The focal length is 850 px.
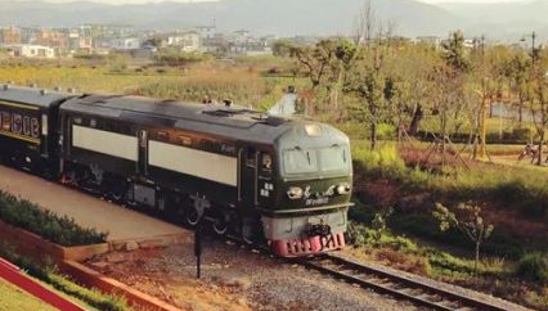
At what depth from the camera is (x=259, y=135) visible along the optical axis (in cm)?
2002

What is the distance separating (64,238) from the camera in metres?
18.7

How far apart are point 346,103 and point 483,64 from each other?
7673mm

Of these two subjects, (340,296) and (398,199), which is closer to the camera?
(340,296)

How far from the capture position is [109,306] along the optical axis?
1495 centimetres

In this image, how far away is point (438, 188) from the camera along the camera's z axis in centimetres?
2698

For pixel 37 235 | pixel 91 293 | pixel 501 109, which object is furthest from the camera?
pixel 501 109

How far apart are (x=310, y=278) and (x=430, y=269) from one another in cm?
338

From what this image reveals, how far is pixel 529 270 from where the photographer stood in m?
20.4

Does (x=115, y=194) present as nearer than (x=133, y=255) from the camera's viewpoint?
No

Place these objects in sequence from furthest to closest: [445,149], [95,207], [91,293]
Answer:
1. [445,149]
2. [95,207]
3. [91,293]

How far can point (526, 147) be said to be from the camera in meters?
37.7

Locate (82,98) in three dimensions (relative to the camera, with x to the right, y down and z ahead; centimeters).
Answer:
(-634, -191, 2796)

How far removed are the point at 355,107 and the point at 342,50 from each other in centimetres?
298

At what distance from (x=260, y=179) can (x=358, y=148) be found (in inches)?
560

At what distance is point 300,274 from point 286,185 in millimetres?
2059

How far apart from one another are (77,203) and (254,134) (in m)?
7.39

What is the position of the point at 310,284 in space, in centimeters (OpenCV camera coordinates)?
(77, 273, 1806)

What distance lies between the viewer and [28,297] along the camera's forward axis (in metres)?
13.0

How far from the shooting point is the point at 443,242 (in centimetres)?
2421

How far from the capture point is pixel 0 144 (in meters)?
32.8

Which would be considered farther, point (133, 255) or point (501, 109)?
point (501, 109)

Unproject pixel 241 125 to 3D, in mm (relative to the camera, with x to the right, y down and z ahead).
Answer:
(-803, -734, 20804)
